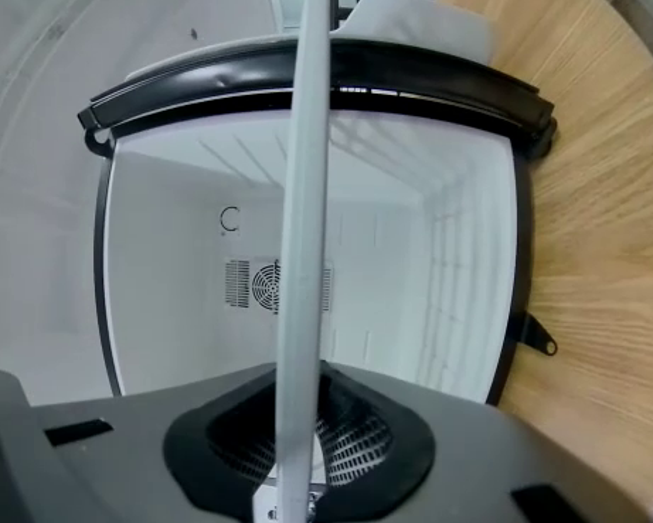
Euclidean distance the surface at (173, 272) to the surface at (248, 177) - 17.7 cm
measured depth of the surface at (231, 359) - 37.5 cm
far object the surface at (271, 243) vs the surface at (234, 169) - The surface at (271, 243)
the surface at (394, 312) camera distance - 36.0 cm
